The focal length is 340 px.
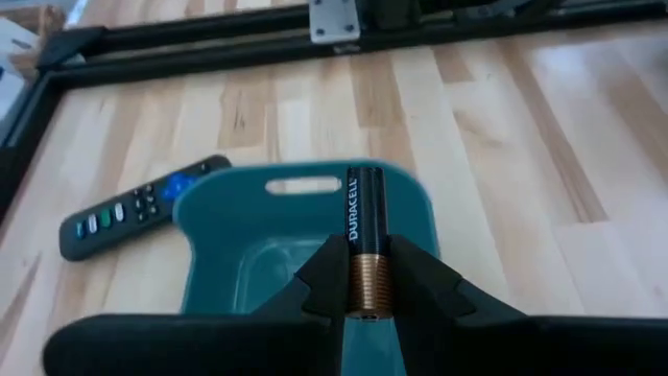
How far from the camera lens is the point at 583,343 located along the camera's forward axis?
0.114 ft

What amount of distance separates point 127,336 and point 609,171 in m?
0.33

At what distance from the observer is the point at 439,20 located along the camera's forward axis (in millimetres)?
342

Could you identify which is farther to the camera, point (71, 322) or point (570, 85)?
point (570, 85)

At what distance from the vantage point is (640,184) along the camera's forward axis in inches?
9.97

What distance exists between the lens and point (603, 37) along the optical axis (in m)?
0.33

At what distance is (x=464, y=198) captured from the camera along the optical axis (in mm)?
260

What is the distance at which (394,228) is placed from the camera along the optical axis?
20.2 centimetres

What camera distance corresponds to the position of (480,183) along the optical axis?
0.27 metres

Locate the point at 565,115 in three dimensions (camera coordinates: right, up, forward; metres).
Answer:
(0.198, 0.066, 0.292)

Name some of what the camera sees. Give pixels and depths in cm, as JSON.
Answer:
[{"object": "dark remote", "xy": [141, 209], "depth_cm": 25.6}, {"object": "teal bin", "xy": [218, 226], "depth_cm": 21.2}, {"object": "battery", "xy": [364, 239], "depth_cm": 9.4}]

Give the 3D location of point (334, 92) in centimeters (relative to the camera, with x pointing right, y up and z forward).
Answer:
(-0.3, 9.6, 32.7)

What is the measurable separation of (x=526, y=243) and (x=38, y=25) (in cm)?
56.1

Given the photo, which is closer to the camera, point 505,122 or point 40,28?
point 505,122

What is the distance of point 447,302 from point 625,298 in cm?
23.0

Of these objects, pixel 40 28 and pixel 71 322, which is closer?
pixel 71 322

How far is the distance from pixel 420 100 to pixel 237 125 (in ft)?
0.56

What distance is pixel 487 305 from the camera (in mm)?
62
